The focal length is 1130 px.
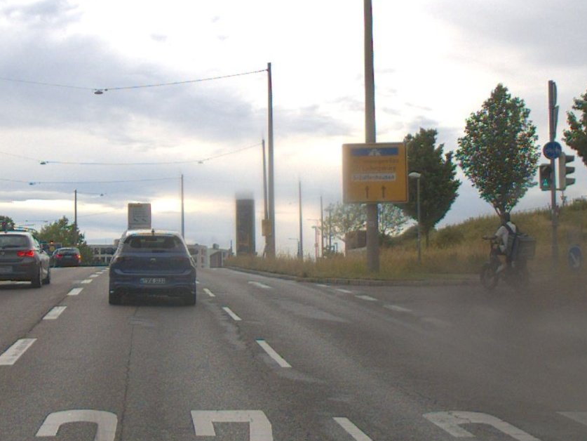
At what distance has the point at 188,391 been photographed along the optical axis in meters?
10.6

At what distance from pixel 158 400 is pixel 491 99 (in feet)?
139

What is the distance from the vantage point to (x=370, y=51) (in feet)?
118

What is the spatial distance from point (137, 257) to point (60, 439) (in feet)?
43.6

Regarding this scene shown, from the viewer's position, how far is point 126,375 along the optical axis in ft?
38.4

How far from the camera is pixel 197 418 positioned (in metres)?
9.14

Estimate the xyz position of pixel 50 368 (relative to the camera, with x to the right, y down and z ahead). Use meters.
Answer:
(-2.64, 1.54, 12.18)

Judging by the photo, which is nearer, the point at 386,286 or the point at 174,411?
the point at 174,411

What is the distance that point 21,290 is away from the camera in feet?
91.5

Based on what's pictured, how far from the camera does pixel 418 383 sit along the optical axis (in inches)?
449

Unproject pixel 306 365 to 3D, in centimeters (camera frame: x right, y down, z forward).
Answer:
(14, 157, 1293)

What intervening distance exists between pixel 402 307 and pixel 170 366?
9.71m

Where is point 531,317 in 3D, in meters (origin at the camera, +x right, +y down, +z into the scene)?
(3.90, 1.52, 19.12)

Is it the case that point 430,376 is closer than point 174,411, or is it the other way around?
point 174,411

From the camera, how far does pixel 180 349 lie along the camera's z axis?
14.3 metres

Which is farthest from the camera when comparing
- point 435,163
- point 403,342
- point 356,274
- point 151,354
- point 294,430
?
point 435,163

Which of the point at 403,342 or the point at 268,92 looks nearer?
the point at 403,342

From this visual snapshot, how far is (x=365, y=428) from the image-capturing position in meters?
8.78

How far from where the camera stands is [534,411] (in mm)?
9797

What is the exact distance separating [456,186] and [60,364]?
173 feet

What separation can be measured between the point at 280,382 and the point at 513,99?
4154 centimetres

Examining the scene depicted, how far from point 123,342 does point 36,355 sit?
201cm

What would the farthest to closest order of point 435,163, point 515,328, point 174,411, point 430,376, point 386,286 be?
point 435,163 > point 386,286 > point 515,328 > point 430,376 > point 174,411
